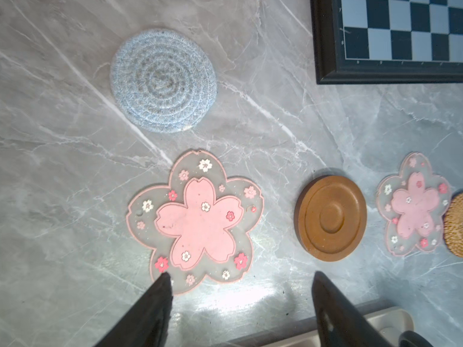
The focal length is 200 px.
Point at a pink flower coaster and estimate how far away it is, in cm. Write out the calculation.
Pixel: (193, 218)
Edge pixels: (164, 185), (242, 276)
Size in the image = sqrt((242 - 164)^2 + (276 - 185)^2) = 120 px
Actual size: about 14.1 cm
Distance from the camera = focal length * actual size / size in the image = 200 * 14.1 / 120 = 23.5 cm
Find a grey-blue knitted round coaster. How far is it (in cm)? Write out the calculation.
Pixel: (163, 76)
Edge pixels: (125, 114), (200, 48)
Size in the image = sqrt((200 - 125)^2 + (114 - 48)^2) = 100 px
Actual size: about 10.6 cm
Distance from the camera = focal length * actual size / size in the image = 200 * 10.6 / 100 = 21.2 cm
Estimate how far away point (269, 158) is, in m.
0.257
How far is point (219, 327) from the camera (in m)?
0.245
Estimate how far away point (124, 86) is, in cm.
20.8
